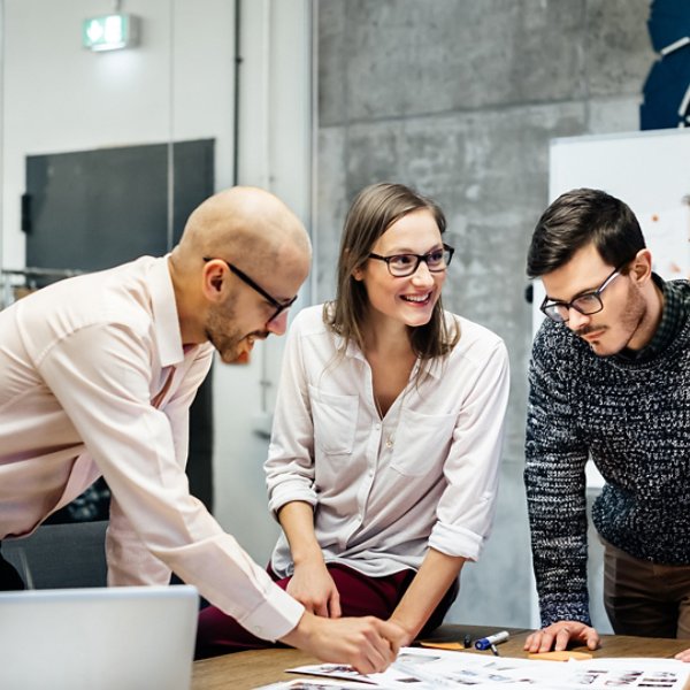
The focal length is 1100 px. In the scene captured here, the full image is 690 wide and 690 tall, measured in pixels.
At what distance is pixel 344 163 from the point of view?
539cm

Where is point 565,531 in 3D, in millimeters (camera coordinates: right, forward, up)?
(501, 2512, -426)

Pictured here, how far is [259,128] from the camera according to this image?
5.35 meters

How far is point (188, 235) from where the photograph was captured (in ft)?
6.11

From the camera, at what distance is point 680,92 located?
180 inches

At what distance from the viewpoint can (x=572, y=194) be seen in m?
2.35

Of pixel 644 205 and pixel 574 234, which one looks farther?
pixel 644 205

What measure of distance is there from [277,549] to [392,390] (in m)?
0.46

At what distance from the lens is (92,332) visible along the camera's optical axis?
1654mm

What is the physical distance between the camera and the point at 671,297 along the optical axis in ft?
7.89

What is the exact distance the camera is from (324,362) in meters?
2.61

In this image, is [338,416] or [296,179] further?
[296,179]

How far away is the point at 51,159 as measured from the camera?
14.3 feet

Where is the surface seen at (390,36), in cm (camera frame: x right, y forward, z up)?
(22, 526, 147)

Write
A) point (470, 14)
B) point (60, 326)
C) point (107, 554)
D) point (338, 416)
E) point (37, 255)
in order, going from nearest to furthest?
point (60, 326)
point (107, 554)
point (338, 416)
point (37, 255)
point (470, 14)

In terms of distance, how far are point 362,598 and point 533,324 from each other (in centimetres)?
248

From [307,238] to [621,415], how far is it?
0.94 meters

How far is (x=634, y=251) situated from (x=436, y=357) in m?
0.50

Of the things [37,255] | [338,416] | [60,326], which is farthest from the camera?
[37,255]

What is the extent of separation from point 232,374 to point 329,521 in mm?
2763

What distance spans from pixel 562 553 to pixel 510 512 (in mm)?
2451

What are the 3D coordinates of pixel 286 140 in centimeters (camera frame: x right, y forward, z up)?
(-29, 543, 100)

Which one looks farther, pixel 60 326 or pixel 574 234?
pixel 574 234
